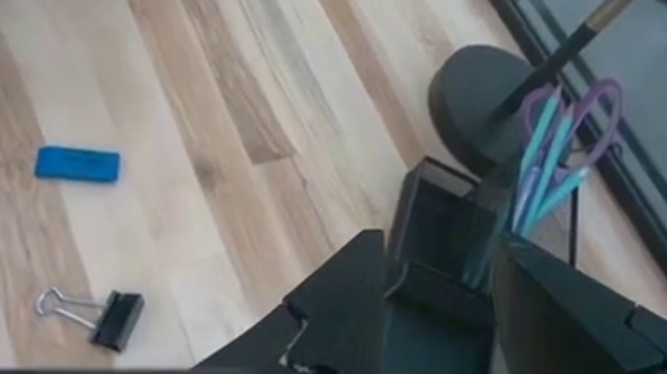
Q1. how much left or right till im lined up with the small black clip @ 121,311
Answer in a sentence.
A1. The left/right gap between the gripper fingers and the small black clip @ 121,311 measures 171 millimetres to the left.

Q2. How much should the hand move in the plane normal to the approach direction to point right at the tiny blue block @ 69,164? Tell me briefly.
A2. It's 220 millimetres to the left and 85 millimetres down.

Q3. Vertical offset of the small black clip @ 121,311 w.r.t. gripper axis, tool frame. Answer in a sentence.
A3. According to the wrist camera, the small black clip @ 121,311 sits relative to the claw's center line at 157 millimetres down.

